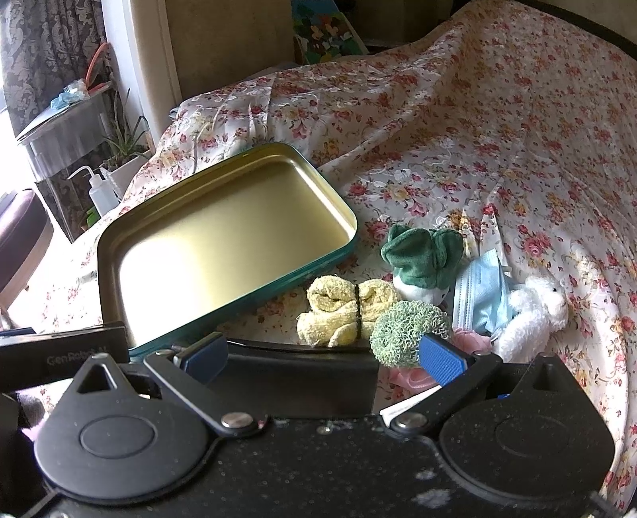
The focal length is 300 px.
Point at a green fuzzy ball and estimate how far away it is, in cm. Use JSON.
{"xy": [406, 333], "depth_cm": 19.2}
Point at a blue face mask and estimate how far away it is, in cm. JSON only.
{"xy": [482, 295], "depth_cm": 24.1}
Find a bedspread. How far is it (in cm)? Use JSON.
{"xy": [498, 140], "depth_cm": 48.3}
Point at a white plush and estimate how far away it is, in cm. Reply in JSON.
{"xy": [534, 311], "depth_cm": 22.0}
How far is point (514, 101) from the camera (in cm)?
54.3
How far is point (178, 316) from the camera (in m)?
0.285
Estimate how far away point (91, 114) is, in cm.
56.6
